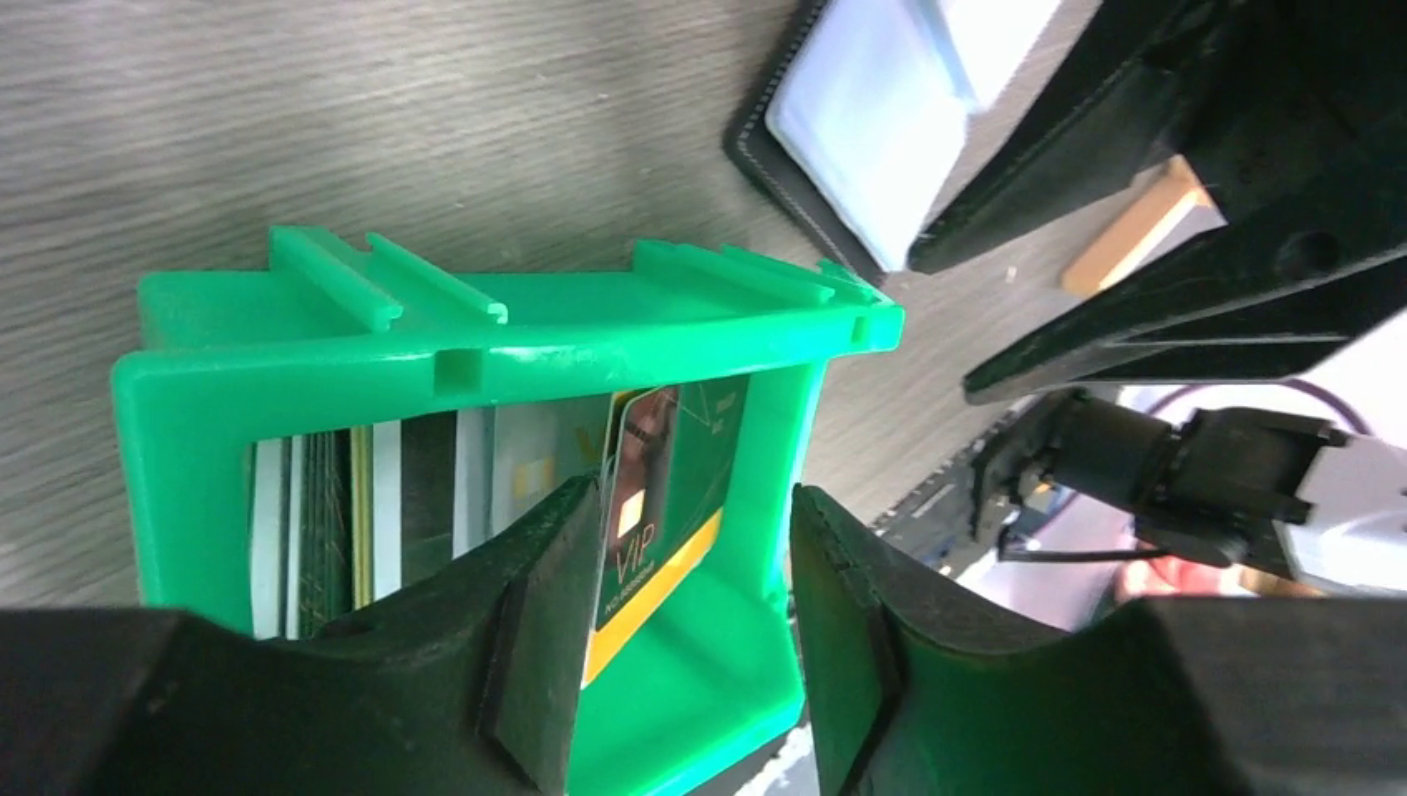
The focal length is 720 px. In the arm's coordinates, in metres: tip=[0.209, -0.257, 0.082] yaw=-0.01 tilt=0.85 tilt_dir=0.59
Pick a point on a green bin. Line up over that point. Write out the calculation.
Green bin: pixel (384, 315)
Where the gripper would land: (637, 457)
Gap right in the picture ≈ -0.054 m
Gap up in the picture ≈ 0.049 m
Picture right, in the arm's axes = (cos(yaw), sin(yaw)) = (cos(-0.01), sin(-0.01)) = (1.000, -0.010)
Picture up, in the arm's axes = (-sin(yaw), cos(yaw)) = (0.010, 1.000)
Move = gap right * picture right + gap up * picture up = -0.054 * (1.000, -0.010) + 0.049 * (0.010, 1.000) = (-0.054, 0.050) m
Goal = tip + move = (0.209, -0.257) + (-0.054, 0.050) = (0.155, -0.207) m
Length of the move = sqrt((-0.054)^2 + 0.050^2) = 0.074 m
Lined up before moving (within 0.02 m)? 0.074 >= 0.02, so no
